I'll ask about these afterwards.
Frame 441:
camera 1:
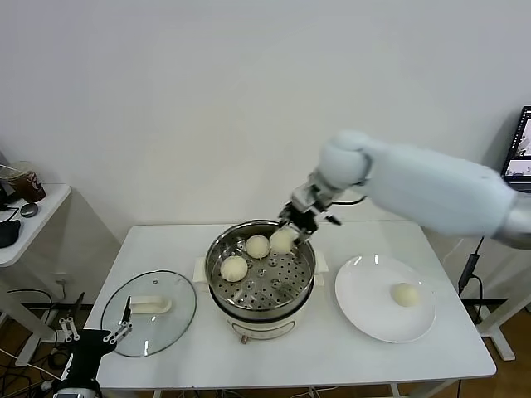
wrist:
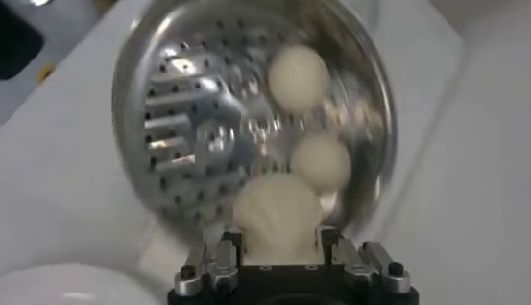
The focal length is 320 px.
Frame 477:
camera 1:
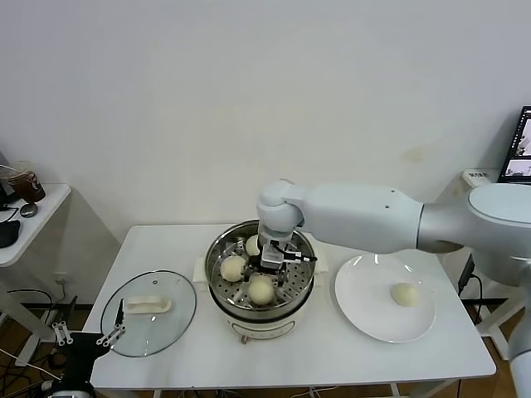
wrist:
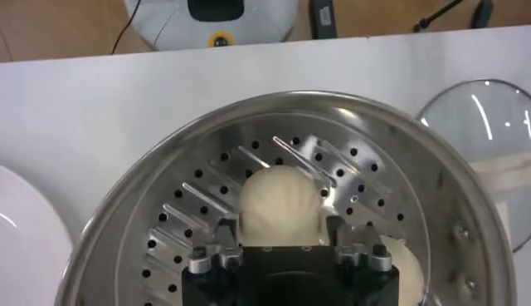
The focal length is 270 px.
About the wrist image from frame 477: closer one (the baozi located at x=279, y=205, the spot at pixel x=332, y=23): The baozi located at x=279, y=205.
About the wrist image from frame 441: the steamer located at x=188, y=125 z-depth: 347 millimetres.
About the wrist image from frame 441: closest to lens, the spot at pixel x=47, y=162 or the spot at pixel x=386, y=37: The spot at pixel x=47, y=162.
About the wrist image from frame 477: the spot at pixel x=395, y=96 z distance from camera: 417 millimetres.
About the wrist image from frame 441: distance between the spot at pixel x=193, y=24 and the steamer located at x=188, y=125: 116 millimetres.
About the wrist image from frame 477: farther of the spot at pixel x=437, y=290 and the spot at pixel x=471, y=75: The spot at pixel x=471, y=75.
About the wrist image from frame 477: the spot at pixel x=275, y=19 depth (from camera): 861 millimetres.
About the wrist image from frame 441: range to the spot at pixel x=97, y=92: 452 millimetres.
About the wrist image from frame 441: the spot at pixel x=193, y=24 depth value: 361 millimetres.
